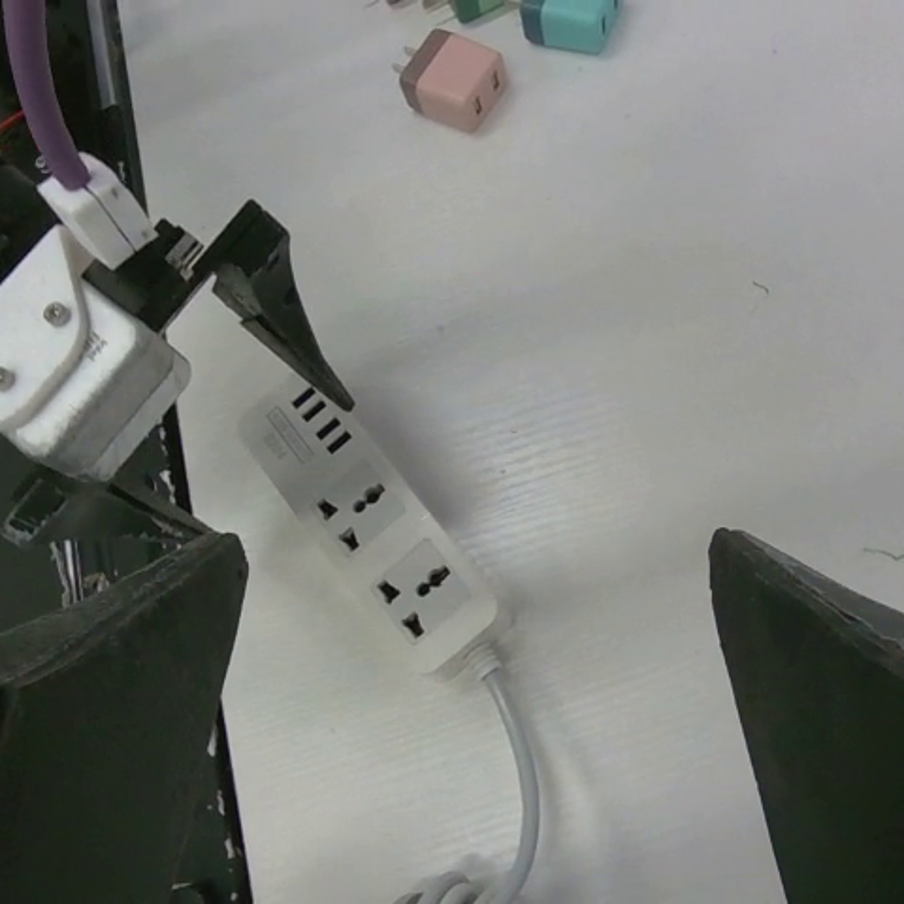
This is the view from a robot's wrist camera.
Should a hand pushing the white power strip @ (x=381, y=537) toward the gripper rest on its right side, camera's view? no
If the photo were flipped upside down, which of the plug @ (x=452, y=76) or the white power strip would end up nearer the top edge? the white power strip
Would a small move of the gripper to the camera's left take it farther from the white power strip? no
